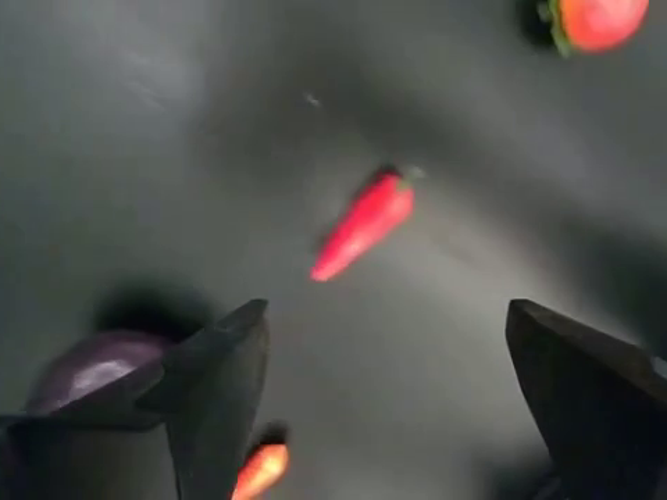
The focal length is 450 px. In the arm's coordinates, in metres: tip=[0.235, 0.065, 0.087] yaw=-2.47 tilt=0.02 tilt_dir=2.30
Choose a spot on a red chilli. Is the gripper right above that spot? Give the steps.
Red chilli: pixel (380, 210)
Spot straight below the gripper: (383, 220)
Offset right in the picture: about -0.002 m
Offset up in the picture: about 0.004 m
Picture right, in the arm's axes = (cos(yaw), sin(yaw)) = (cos(-2.47), sin(-2.47)) = (-0.783, -0.622)
Picture up, in the arm's axes = (-sin(yaw), cos(yaw)) = (0.622, -0.783)
Move = offset right * picture right + offset up * picture up = -0.002 * (-0.783, -0.622) + 0.004 * (0.622, -0.783) = (0.004, -0.002) m
New position = tip + move = (0.235, 0.065) + (0.004, -0.002) = (0.239, 0.063) m
Distance to move = sqrt(0.004^2 + (-0.002)^2) = 0.004 m
Lined up (within 0.02 m)? 0.004 < 0.02, so yes
